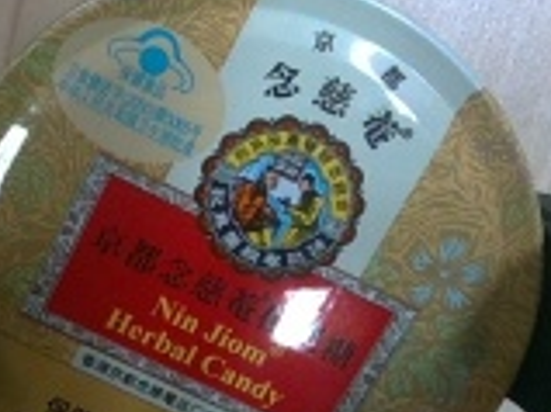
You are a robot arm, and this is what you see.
pixel (542, 143) rearward offset from pixel (441, 379): 3.1 centimetres
distance from camera to the round gold tin located at (237, 251): 8.3 centimetres
distance from the round gold tin located at (237, 251) to pixel (542, 143): 6.0 centimetres
